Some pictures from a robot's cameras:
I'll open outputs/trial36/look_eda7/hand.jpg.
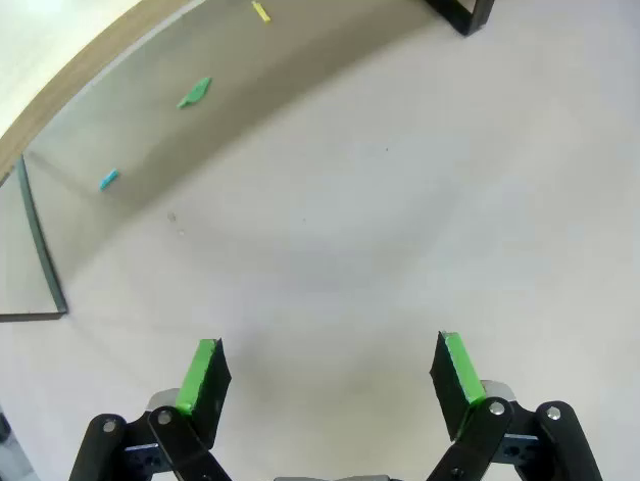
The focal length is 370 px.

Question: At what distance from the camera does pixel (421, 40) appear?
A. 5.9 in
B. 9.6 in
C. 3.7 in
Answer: B.

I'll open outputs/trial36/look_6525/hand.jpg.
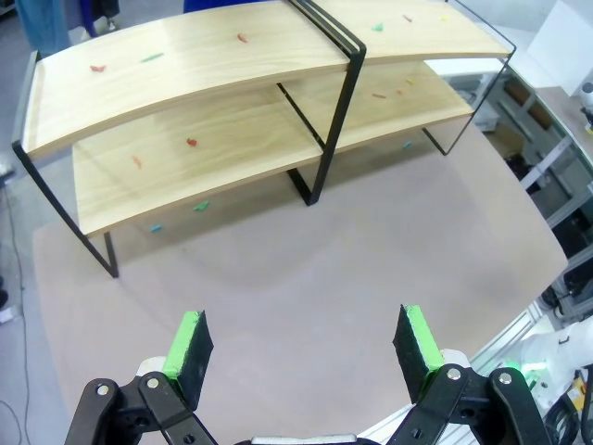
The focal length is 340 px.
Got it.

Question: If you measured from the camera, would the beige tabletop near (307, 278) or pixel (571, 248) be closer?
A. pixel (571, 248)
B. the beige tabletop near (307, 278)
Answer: B.

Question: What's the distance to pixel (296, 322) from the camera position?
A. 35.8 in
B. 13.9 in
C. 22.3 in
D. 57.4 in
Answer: C.

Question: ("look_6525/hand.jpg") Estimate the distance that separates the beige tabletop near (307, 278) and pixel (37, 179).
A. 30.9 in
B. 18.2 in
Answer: B.

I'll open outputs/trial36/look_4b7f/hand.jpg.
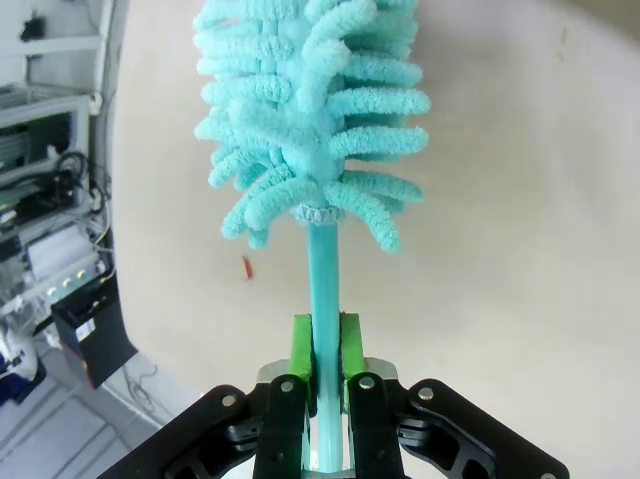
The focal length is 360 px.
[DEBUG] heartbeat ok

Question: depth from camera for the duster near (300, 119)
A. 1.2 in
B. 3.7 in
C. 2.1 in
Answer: B.

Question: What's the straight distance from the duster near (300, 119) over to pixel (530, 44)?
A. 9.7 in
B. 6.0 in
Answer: B.

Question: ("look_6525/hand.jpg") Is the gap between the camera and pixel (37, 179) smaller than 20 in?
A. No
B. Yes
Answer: B.

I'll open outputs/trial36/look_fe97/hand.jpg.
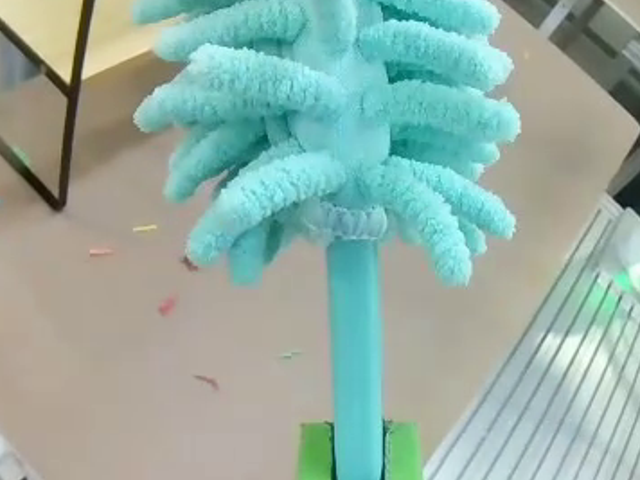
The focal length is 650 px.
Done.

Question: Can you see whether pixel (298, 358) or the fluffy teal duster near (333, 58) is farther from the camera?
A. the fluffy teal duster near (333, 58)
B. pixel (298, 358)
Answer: B.

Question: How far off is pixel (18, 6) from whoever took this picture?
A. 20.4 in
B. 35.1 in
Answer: A.

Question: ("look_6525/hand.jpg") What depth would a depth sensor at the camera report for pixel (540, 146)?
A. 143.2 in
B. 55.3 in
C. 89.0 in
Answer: C.

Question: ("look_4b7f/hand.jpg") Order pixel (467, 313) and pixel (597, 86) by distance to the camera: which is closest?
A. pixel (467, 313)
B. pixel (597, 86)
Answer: B.

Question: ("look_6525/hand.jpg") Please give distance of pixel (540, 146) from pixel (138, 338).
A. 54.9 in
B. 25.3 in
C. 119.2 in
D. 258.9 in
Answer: C.

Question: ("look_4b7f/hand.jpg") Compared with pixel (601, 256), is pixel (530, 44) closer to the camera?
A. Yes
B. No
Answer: A.

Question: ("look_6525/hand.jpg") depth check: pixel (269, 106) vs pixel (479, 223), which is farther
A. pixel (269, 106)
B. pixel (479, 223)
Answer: B.

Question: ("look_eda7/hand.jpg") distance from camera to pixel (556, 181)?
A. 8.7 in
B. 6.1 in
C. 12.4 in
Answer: A.

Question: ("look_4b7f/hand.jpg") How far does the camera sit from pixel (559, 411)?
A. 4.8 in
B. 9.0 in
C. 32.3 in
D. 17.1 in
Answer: B.

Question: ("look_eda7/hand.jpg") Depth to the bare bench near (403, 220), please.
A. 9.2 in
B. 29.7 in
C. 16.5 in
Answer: A.

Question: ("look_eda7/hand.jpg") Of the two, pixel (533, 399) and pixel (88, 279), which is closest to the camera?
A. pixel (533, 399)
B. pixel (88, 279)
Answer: A.

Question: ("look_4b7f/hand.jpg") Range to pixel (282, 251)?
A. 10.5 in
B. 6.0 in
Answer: A.

